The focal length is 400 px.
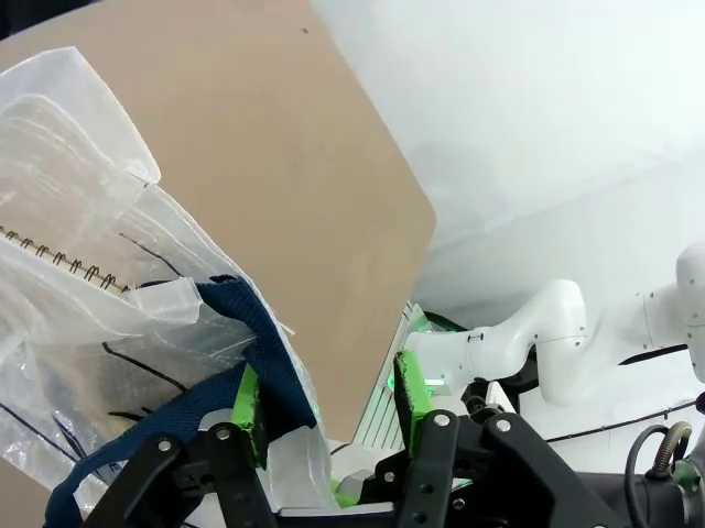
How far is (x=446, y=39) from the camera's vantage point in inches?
39.42

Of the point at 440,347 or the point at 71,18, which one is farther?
the point at 440,347

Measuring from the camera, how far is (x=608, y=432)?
1.309 meters

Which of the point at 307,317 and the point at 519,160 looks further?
the point at 519,160

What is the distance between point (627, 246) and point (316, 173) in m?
1.248

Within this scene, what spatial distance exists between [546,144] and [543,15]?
421 millimetres

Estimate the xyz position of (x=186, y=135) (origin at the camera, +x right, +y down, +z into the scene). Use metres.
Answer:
(-0.169, -0.137, 0.370)

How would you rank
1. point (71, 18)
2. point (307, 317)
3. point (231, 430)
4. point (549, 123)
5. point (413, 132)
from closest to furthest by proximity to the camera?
point (231, 430), point (71, 18), point (307, 317), point (549, 123), point (413, 132)

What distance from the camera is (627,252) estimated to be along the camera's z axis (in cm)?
121.6

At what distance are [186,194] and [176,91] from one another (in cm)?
11.7

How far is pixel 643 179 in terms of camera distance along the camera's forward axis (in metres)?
1.064

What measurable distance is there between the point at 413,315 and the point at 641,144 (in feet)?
3.001

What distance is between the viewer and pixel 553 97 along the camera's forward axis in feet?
3.285

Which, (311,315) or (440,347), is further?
(440,347)

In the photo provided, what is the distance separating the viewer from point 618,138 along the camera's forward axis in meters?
1.003

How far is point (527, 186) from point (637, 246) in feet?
1.573

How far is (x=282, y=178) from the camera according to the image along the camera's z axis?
0.469 meters

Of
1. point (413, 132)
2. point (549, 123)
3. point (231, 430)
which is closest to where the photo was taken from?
point (231, 430)

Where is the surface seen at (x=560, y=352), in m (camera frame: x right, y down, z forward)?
(0.378, 0.151, 0.650)

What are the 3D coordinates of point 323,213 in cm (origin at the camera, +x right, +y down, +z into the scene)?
(-3.8, -7.3, 51.7)

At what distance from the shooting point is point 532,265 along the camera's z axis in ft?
4.897

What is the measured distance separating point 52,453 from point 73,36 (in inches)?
14.66

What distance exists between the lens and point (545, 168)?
3.895ft
